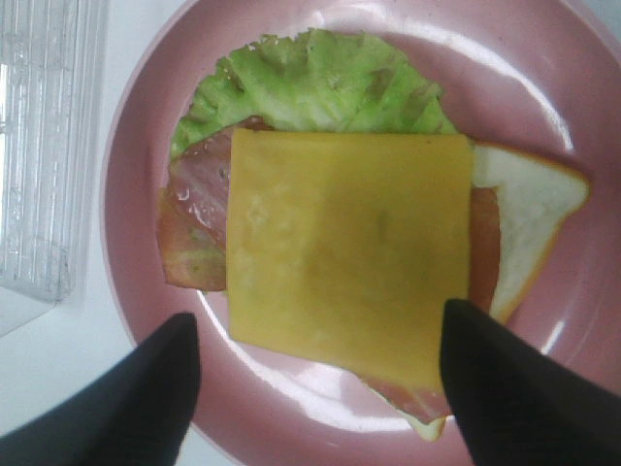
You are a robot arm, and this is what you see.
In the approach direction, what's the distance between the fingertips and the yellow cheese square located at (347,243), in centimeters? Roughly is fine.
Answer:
Roughly 4 cm ahead of the tips.
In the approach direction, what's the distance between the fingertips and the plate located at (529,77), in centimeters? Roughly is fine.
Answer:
Roughly 6 cm ahead of the tips.
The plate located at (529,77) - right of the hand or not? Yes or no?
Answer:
yes
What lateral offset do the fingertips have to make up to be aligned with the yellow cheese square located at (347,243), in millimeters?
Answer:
13 mm to the right or so.
